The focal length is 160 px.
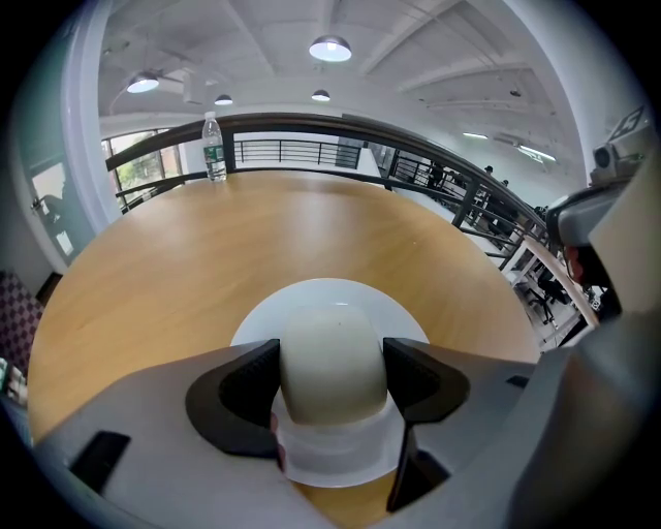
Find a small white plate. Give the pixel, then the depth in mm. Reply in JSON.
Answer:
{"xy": [328, 293], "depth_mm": 143}

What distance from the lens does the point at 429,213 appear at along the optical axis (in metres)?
0.397

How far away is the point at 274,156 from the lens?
5.148 meters

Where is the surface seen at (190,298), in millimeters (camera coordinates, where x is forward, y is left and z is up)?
(120, 136, -35)

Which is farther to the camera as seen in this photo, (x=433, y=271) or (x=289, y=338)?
(x=433, y=271)

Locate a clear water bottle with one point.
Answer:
(214, 146)

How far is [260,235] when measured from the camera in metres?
0.210

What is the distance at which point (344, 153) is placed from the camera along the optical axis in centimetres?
527.8

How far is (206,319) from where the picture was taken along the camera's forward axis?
109 millimetres

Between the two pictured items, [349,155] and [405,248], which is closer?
[405,248]

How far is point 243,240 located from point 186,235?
107 mm

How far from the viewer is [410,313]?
14.1 centimetres

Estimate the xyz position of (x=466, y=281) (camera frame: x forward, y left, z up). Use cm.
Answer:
(19.1, -20.7, -2.9)

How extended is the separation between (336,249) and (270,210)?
161 millimetres

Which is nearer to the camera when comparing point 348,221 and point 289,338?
point 289,338

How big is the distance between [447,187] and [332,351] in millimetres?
5242

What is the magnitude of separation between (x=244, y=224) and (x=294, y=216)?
8.7 cm

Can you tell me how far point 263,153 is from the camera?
16.363 feet

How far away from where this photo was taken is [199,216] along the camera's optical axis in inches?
9.33
